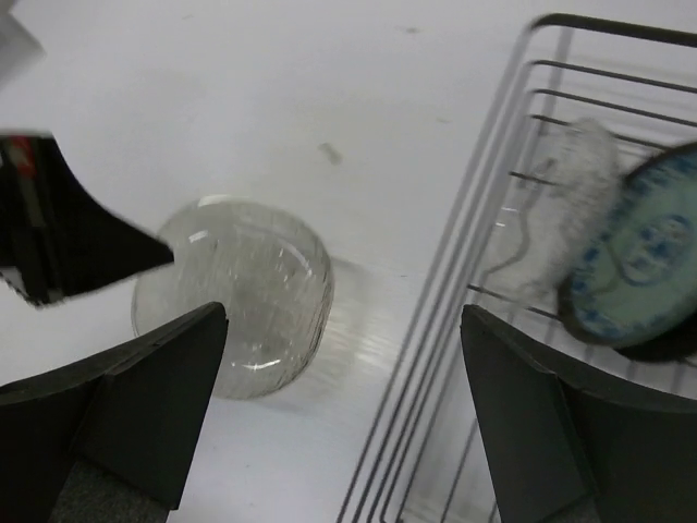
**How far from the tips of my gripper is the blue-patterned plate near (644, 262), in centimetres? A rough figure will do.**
24cm

